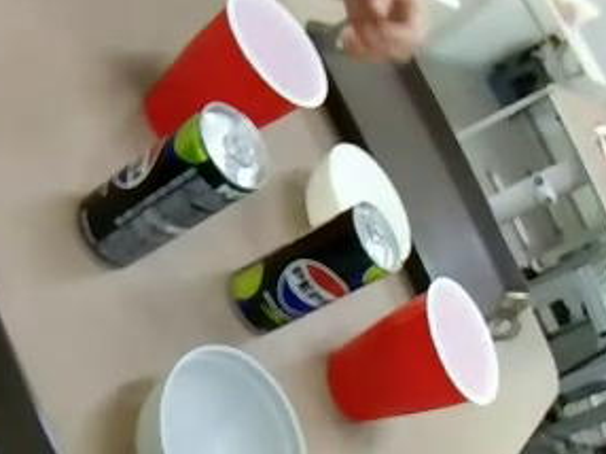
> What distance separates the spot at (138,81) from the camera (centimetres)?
56.2cm
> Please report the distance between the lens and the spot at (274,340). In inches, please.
21.9in
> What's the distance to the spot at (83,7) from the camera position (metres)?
0.548m
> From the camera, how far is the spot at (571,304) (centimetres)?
233.8cm
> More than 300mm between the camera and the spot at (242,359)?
yes
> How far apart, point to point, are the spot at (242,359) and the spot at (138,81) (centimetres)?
23.7cm
